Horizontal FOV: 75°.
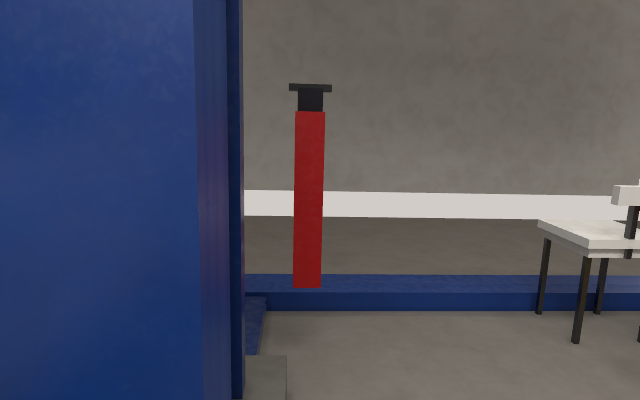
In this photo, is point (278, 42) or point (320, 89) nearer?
point (320, 89)

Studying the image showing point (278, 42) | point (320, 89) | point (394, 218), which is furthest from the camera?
point (278, 42)

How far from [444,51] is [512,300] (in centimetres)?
548.6

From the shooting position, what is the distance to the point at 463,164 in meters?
7.528

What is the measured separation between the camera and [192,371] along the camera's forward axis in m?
1.054

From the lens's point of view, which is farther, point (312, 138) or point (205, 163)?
point (312, 138)

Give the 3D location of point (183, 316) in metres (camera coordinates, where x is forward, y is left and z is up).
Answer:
(1.026, 0.335, -0.286)

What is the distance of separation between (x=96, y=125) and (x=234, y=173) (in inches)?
20.66

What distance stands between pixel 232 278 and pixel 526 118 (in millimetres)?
7376

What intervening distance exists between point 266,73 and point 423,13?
2821 millimetres

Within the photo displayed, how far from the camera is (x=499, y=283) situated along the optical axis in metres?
2.925

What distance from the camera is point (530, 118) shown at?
7.441m

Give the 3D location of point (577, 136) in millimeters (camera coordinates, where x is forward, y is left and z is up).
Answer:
(7549, -4650, 1147)

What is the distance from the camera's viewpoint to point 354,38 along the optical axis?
7.027 m

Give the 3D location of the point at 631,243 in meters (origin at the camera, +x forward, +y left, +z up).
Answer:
(2.239, -1.669, -0.233)

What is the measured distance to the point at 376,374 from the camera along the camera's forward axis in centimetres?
204.5

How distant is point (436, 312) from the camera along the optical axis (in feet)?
8.994

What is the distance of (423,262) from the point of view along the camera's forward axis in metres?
3.733

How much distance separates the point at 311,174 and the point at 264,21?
586.2 centimetres

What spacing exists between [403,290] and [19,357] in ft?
7.119

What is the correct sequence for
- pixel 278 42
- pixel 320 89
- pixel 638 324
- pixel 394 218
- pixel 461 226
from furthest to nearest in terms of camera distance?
pixel 278 42 > pixel 394 218 > pixel 461 226 > pixel 638 324 > pixel 320 89

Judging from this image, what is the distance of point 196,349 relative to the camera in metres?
1.044

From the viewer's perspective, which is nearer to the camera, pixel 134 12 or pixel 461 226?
pixel 134 12
